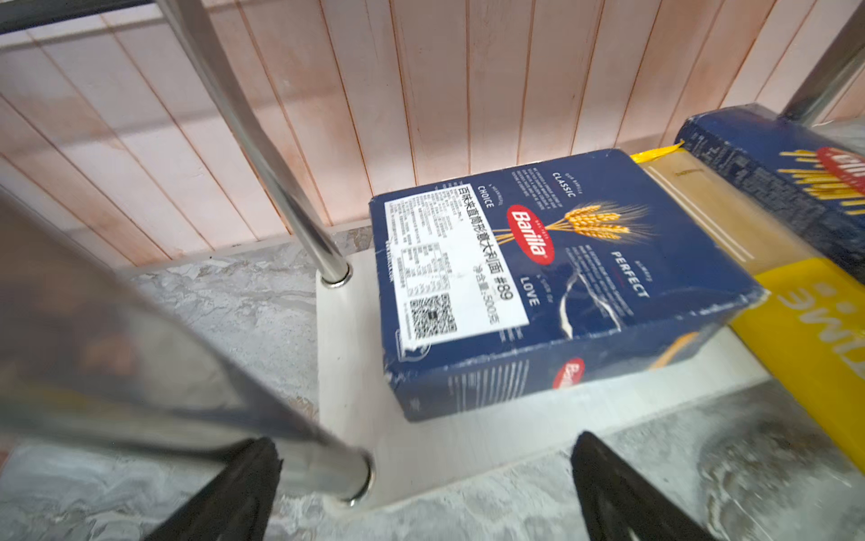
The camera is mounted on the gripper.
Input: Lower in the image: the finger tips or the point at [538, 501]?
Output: the point at [538, 501]
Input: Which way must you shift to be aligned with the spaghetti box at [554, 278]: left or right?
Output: right
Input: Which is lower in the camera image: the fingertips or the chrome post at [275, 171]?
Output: the fingertips
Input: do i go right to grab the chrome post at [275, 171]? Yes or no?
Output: no
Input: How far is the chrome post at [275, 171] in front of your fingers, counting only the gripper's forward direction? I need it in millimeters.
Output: 140 millimeters
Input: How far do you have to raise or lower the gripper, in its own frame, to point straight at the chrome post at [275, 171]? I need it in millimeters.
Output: up: 58 millimeters
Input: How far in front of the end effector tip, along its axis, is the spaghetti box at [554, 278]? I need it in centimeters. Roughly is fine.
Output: 9 centimeters
